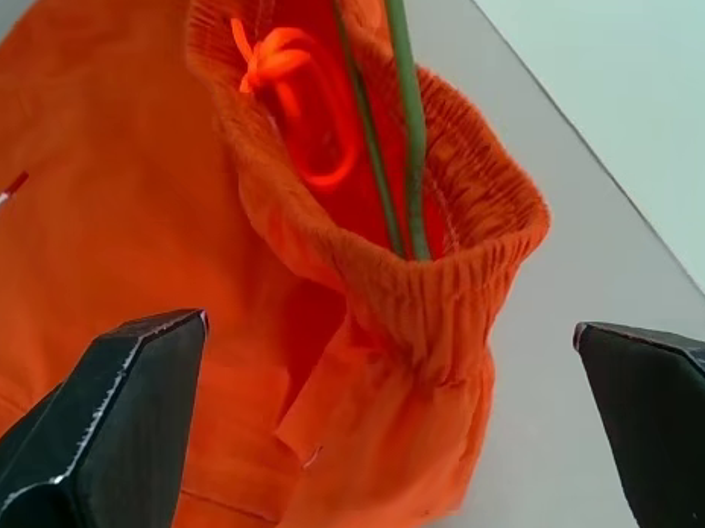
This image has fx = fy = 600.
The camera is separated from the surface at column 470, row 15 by 38.9 centimeters.
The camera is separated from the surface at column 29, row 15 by 30.8 centimeters.
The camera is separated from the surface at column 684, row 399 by 7.2 centimeters.
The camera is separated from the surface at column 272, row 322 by 25.7 centimeters.
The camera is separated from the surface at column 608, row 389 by 9.3 centimeters.
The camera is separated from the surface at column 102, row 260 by 26.0 centimeters.
